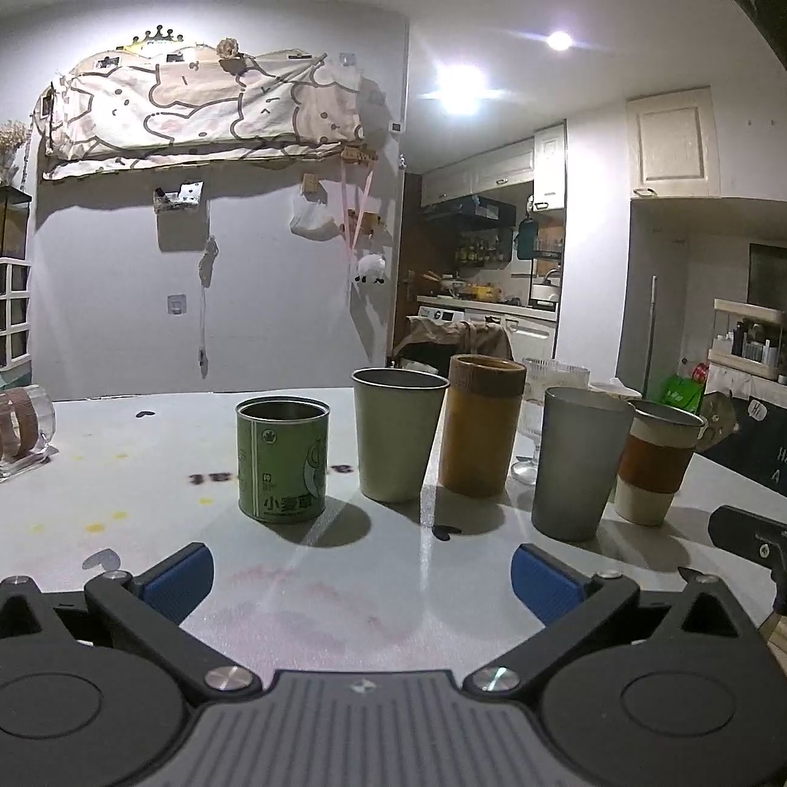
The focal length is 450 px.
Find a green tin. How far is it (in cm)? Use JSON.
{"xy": [280, 433], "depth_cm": 32.8}
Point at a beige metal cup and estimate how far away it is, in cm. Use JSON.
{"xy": [398, 402], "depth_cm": 35.9}
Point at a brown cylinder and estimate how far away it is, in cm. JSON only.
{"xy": [485, 391], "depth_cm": 39.0}
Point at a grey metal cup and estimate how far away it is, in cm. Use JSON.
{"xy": [586, 427], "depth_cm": 30.9}
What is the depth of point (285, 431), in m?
0.33
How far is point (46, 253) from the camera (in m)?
1.01
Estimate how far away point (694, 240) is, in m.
1.67
